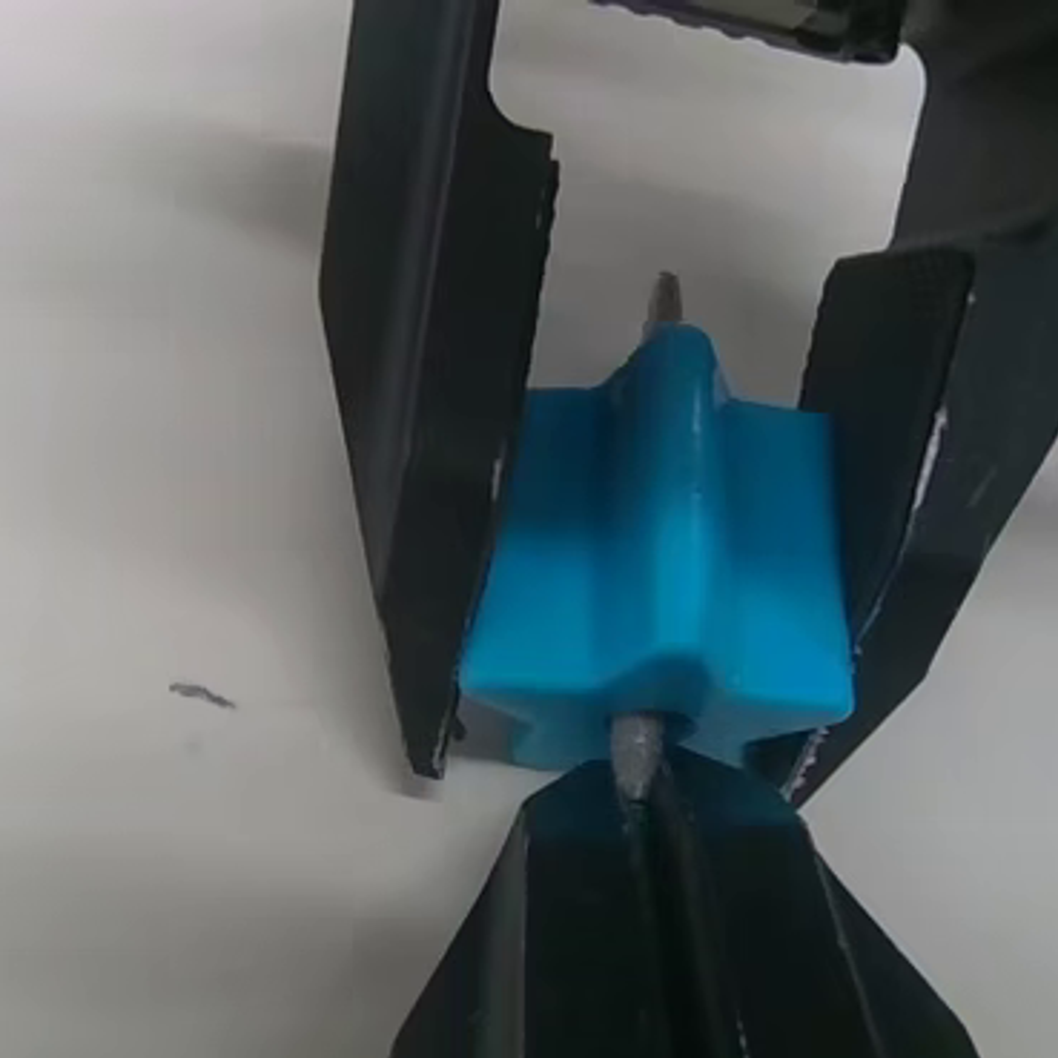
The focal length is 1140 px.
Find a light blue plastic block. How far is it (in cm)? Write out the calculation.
Pixel: (666, 560)
Edge pixels: (646, 340), (658, 710)
Span in the image = √((658 - 646)² + (710 - 340)²) = 370 px
Physical span ≈ 3.1 cm
Depth = focal length × physical span / span in the image = 1140 × 3.1 / 370 = 9.6 cm
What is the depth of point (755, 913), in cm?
6.9
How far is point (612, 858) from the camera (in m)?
0.08
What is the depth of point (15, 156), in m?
0.14
